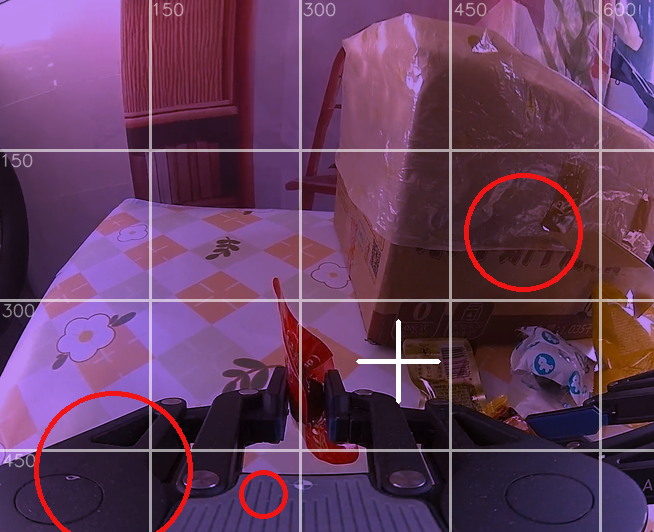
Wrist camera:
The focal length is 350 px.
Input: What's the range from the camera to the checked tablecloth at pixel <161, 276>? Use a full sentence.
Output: The estimated depth of the checked tablecloth at pixel <161, 276> from the camera is 31.2 cm.
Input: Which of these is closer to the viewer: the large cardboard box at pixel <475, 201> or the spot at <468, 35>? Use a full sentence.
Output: Out of the large cardboard box at pixel <475, 201> and the spot at <468, 35>, closest to the camera is the spot at <468, 35>.
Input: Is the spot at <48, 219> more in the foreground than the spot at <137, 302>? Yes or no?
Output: No
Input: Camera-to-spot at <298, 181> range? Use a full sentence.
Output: From the look of it, the spot at <298, 181> is 63.5 cm from the camera.
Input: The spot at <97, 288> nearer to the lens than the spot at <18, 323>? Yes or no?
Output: Yes
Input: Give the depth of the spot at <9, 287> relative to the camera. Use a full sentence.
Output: The depth of the spot at <9, 287> is 58.1 cm.
